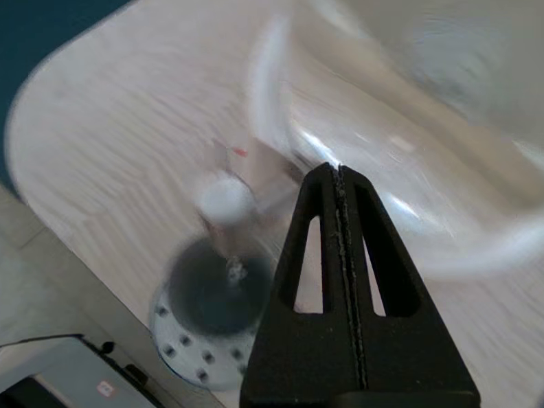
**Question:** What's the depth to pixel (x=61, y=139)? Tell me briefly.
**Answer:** About 51.9 cm from the camera.

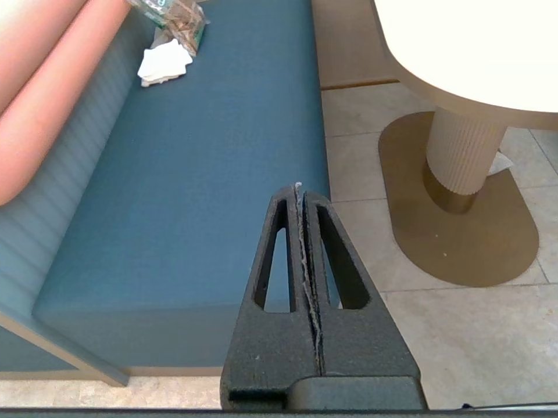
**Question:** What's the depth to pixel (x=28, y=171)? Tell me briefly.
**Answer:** About 62.8 cm from the camera.

